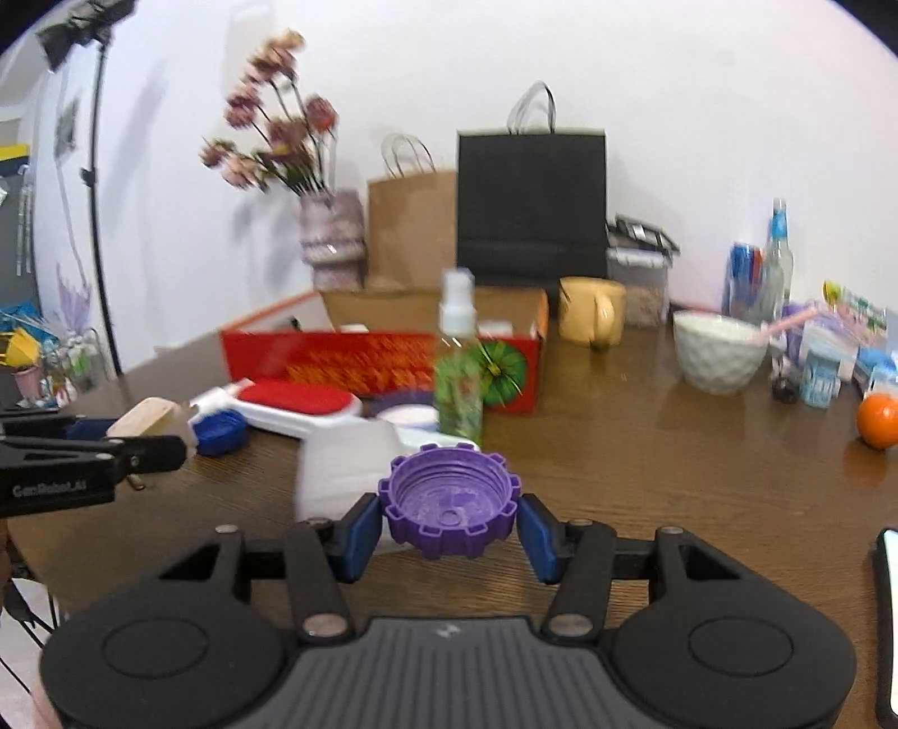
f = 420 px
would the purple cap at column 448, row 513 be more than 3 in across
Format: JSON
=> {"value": false}
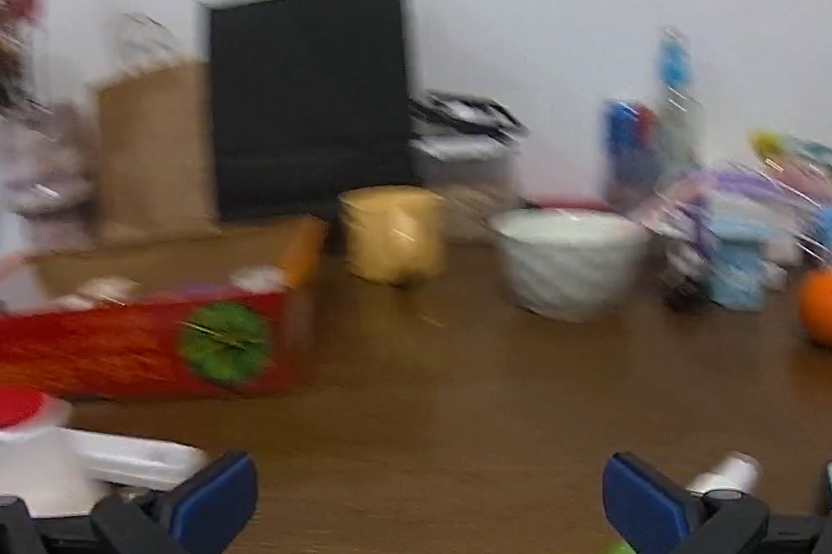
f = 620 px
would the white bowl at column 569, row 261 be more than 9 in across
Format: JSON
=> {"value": false}
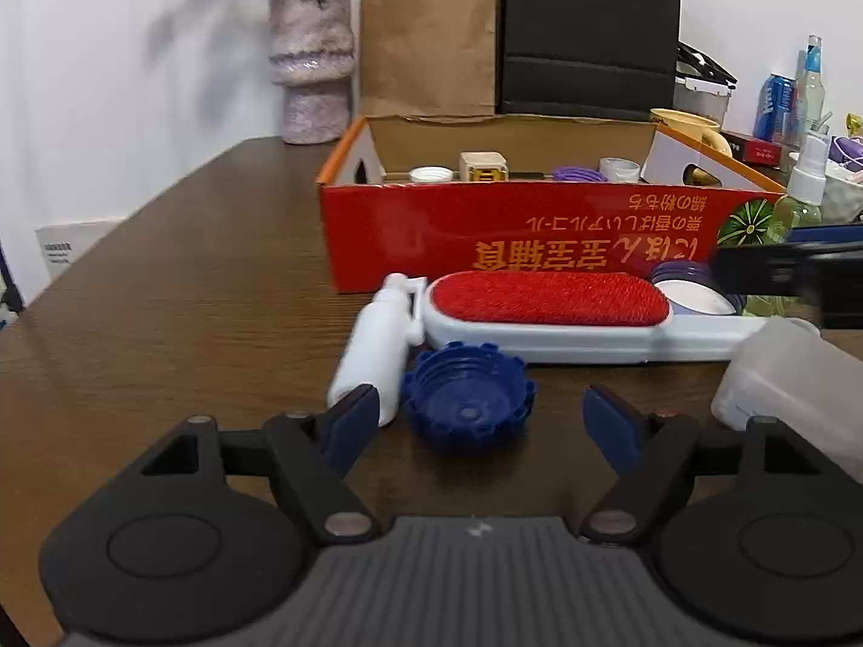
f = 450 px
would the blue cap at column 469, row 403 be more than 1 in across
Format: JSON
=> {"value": true}
